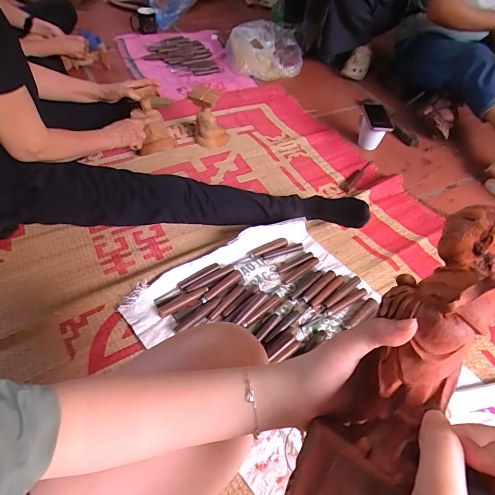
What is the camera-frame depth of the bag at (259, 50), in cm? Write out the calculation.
Edge pixels: (225, 50), (301, 50)
Physical size across the view ~ 33.1 cm
Apparent size = 301 - 225 = 76 px
Focal length ~ 340 px
Depth = focal length * physical size / apparent size = 340 * 33.1 / 76 = 148.1 cm
